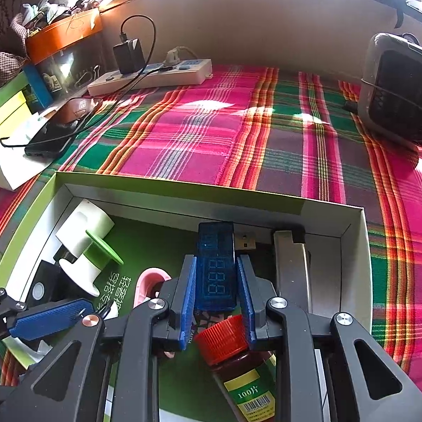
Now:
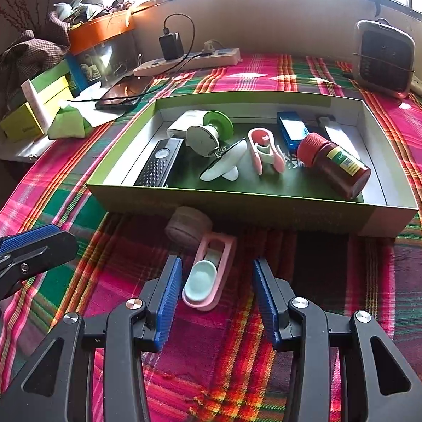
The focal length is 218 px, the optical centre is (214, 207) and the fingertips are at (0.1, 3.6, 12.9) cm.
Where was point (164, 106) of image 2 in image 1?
[68, 181]
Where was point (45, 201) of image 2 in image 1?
out of view
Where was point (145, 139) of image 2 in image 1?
[45, 230]
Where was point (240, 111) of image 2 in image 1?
[155, 203]
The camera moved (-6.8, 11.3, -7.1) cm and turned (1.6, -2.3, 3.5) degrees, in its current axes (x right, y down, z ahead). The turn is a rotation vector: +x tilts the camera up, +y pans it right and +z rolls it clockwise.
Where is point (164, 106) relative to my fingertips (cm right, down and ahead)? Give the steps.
Match in image 1: (68, 181)
Lens distortion: too large to triangulate
Depth by eye ≈ 24.2 cm
Right of the camera ≈ -6.1 cm
Down from the camera ≈ -12.4 cm
From the fingertips = (right, down, depth) - fingertips = (-6.1, -12.4, 24.2) - (0.1, 3.6, 12.9) = (-6.2, -16.0, 11.3) cm
Between the fingers? no
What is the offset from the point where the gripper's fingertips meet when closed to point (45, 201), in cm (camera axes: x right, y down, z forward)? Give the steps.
Match in image 1: out of view, so can't triangulate
Depth by eye ≈ 21.7 cm
Right of the camera ≈ -21.6 cm
Down from the camera ≈ -0.7 cm
From the fingertips = (right, down, depth) - fingertips = (-21.6, -0.7, 21.7) - (0.1, 3.6, 12.9) = (-21.7, -4.3, 8.8) cm
Between the fingers? no
